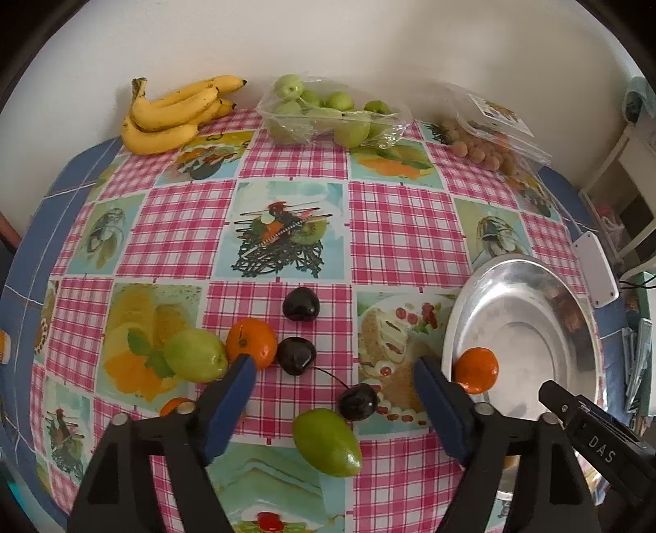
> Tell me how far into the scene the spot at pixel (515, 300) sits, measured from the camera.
About 20.8 centimeters from the camera.
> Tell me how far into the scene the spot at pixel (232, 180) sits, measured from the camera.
About 24.4 centimeters from the camera.
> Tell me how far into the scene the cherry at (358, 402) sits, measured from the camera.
About 14.8 centimeters from the camera.
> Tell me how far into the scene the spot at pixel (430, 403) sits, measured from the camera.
About 8.8 centimeters from the camera.
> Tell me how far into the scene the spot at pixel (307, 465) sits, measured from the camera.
About 14.6 centimeters from the camera.
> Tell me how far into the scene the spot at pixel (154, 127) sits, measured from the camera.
About 23.9 centimeters from the camera.
